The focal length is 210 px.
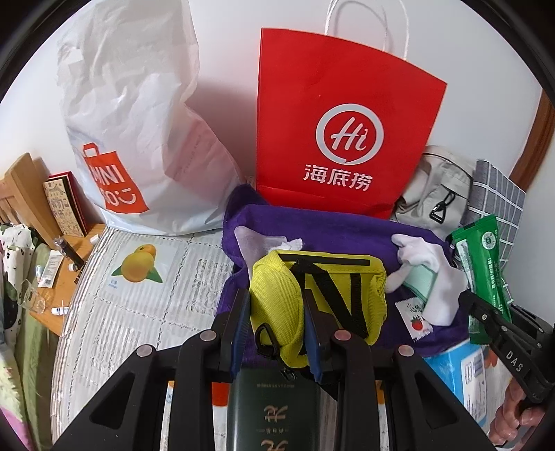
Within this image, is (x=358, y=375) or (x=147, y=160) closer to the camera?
(x=358, y=375)

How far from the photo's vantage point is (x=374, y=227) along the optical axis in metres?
0.31

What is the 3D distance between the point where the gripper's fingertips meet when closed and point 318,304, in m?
0.03

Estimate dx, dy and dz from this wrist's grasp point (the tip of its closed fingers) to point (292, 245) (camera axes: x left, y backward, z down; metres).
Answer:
(-0.022, -0.128, -0.030)

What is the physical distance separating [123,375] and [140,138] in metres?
0.18

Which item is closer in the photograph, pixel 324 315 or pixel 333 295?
pixel 324 315

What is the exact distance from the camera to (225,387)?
0.19 meters

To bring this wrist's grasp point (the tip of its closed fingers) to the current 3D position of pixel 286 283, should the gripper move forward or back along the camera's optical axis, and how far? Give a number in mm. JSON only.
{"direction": "back", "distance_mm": 24}

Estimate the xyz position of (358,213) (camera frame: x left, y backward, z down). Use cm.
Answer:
(-13.3, -31.8, -4.4)

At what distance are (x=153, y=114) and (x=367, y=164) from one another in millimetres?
254

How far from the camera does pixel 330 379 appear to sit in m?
0.06

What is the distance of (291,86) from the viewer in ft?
0.61

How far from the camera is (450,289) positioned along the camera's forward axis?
20.1cm

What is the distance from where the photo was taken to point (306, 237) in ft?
1.01

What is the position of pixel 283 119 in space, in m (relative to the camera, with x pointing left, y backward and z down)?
(-0.010, -0.219, -0.142)

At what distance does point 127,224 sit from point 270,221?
0.741 feet

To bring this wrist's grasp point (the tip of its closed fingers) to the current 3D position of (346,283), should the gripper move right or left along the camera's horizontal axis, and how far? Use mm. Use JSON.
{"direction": "right", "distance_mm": 49}

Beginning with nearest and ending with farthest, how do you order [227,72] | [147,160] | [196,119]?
[147,160] < [196,119] < [227,72]

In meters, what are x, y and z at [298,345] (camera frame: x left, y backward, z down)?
(-0.012, -0.098, 0.053)

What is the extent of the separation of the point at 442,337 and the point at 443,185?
24.4cm

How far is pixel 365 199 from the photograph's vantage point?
0.973ft

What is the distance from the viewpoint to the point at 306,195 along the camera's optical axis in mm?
307

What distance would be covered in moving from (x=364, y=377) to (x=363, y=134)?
25.1 centimetres

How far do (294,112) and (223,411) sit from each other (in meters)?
0.34

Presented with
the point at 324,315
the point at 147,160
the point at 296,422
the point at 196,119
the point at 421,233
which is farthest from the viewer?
the point at 421,233

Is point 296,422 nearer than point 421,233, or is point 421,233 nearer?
point 296,422

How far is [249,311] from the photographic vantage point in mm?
109
